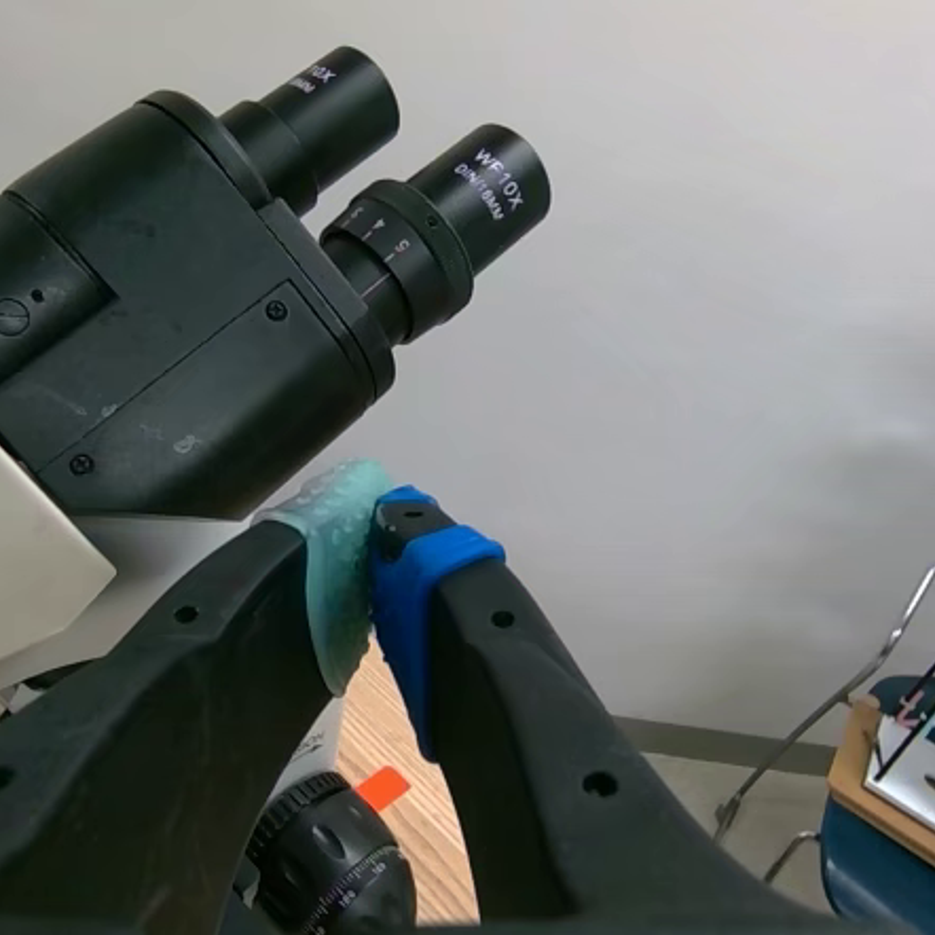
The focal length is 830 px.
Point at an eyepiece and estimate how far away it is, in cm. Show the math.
Pixel: (331, 117)
Opposite edges: (290, 81), (352, 167)
Apparent size = √((352 - 290)² + (167 - 81)²) = 106 px
Actual size ≈ 2.6 cm
Depth = focal length × actual size / apparent size = 830 × 2.6 / 106 = 20.4 cm
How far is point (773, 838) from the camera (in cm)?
142.8
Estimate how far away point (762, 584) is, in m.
1.286
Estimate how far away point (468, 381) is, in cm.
108.6
